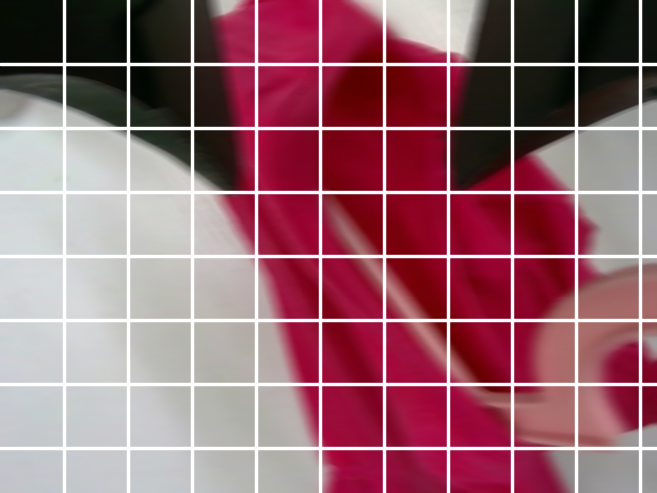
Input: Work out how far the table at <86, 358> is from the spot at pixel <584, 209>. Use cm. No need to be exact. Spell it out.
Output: Thirty-seven centimetres
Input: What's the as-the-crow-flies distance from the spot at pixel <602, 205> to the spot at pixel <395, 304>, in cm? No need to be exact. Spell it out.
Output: Twenty-two centimetres
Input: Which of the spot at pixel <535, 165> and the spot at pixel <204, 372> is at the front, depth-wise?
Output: The spot at pixel <535, 165>
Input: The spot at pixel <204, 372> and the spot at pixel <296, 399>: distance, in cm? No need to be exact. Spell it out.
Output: Seven centimetres
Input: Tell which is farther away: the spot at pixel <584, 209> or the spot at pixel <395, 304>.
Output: The spot at pixel <584, 209>
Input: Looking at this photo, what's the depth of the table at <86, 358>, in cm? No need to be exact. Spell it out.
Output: Thirty-six centimetres
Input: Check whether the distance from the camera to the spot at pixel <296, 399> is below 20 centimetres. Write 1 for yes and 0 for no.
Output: 0
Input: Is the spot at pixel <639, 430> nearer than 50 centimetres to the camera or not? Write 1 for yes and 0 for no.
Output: 1
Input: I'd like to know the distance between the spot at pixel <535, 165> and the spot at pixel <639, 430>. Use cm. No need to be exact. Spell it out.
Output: Twenty-one centimetres
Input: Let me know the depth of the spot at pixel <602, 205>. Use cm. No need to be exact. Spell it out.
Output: Thirty-three centimetres
